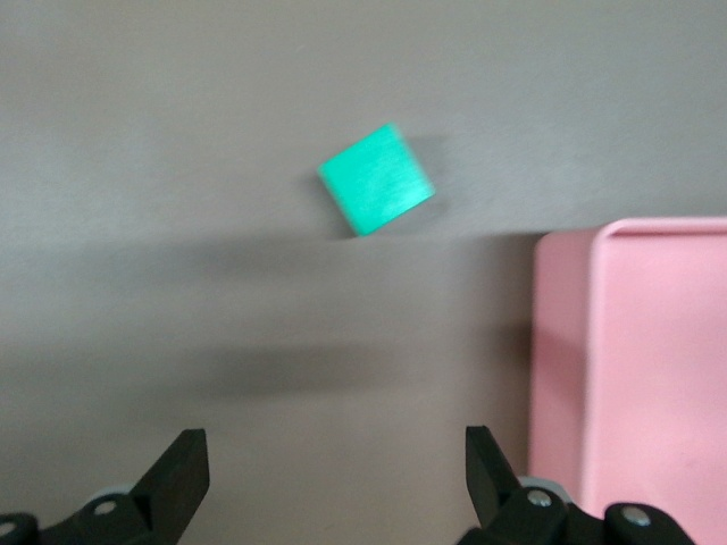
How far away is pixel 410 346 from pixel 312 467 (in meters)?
0.118

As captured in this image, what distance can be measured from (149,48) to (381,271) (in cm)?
21.7

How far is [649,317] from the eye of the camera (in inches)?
12.18

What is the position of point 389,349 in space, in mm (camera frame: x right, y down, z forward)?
(17, 54, 316)

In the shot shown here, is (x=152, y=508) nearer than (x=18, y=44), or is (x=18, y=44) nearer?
(x=152, y=508)

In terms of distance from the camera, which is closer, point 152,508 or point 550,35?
point 152,508

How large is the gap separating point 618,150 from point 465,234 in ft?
0.388

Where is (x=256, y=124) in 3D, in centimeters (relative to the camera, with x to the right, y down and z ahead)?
(-7.5, -10.2, 29.8)

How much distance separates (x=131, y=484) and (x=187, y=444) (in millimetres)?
254

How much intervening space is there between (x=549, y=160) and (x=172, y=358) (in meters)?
0.301

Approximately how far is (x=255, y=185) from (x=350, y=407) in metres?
0.172

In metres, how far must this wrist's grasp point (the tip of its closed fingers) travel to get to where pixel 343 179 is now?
0.147

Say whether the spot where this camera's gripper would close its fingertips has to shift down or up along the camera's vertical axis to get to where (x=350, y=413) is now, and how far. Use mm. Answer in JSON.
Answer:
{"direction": "down", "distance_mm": 43}

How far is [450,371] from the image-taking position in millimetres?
317

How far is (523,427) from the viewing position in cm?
32.0

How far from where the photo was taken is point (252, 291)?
1.023ft

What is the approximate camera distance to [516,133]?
11.69 inches

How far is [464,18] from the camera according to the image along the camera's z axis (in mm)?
289

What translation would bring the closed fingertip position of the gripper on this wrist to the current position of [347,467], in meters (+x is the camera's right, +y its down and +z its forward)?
(-0.003, 0.084, 0.163)

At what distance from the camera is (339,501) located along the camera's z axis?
0.330 m

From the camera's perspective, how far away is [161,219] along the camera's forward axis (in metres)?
0.306

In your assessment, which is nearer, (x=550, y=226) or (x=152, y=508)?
(x=152, y=508)

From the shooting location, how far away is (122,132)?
0.299 metres

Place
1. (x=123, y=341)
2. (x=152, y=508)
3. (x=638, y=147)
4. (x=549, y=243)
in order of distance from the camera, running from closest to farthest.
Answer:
(x=152, y=508) → (x=549, y=243) → (x=638, y=147) → (x=123, y=341)

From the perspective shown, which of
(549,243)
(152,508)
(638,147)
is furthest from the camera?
(638,147)

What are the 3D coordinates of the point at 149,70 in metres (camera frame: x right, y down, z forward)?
(-0.146, -0.138, 0.294)

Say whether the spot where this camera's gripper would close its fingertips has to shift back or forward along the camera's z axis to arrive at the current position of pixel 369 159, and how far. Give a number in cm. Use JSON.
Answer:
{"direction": "forward", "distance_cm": 9.0}
